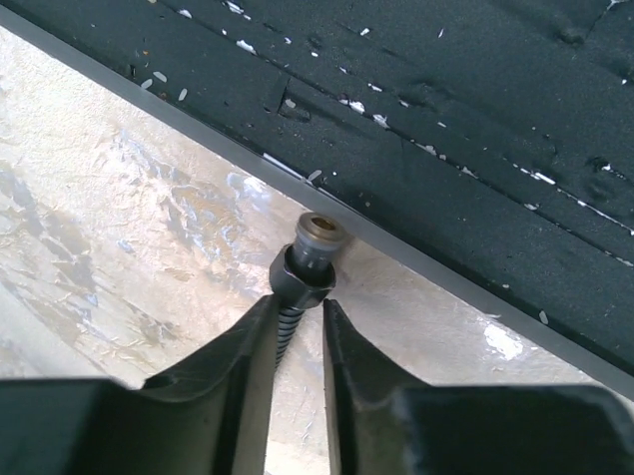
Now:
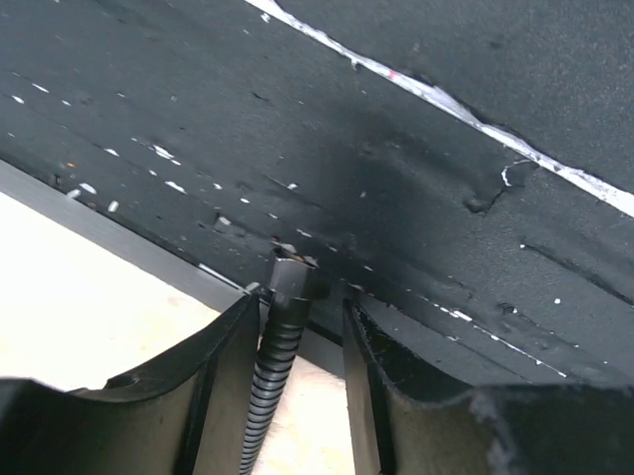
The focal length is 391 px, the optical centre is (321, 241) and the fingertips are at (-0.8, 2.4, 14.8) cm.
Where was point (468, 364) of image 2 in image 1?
[548, 239]
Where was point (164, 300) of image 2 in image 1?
[230, 187]
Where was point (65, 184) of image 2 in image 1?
[139, 74]
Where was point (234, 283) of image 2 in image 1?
[296, 173]
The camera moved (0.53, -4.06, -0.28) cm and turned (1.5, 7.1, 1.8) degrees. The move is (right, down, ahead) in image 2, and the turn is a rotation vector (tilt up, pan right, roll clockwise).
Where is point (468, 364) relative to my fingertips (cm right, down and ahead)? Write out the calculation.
Match in image 1: (548, 239)
Lens distortion: small
With the camera's turn undone = (548, 239) rotated by (-1.5, -7.1, -1.8) degrees = (487, 243)
Disparity in y = 243 - 364 = -121 px
Pixels from centre = 243 - 241 = 2 px
Depth = (focal length * move down - pixels from centre * move ahead) / disparity = (391 * (-4.06) - 2 * (-0.28)) / (-121) = (-1587.46 - (-0.56)) / (-121) = -1586.9 / (-121) = 13.1 cm
Right of the camera = (x - centre x) * depth / focal length = (468 - 321) * 13.1 / 391 = 4.9 cm
Down from the camera = (y - centre y) * depth / focal length = (364 - 241) * 13.1 / 391 = 4.1 cm
Offset = (right, down, depth) - fingertips = (4.9, 4.1, 13.1) - (-0.8, 2.4, 14.8) = (5.7, 1.7, -1.7) cm
Is that point where the fingertips would close? no
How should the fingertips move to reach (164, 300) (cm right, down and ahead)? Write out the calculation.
Match in image 1: (230, 187)
Lens distortion: small
With the camera's turn undone = (230, 187) rotated by (-1.5, -7.1, -1.8) degrees = (176, 199)
Disparity in y = 199 - 300 = -101 px
Pixels from centre = 199 - 241 = -42 px
Depth = (focal length * move down - pixels from centre * move ahead) / disparity = (391 * (-4.06) - (-42) * (-0.28)) / (-101) = (-1587.46 - 11.76) / (-101) = -1599.22 / (-101) = 15.8 cm
Right of the camera = (x - centre x) * depth / focal length = (164 - 321) * 15.8 / 391 = -6.3 cm
Down from the camera = (y - centre y) * depth / focal length = (300 - 241) * 15.8 / 391 = 2.4 cm
Offset = (right, down, depth) - fingertips = (-6.3, 2.4, 15.8) - (-0.8, 2.4, 14.8) = (-5.5, 0.0, 1.0) cm
Is that point where the fingertips would close? no
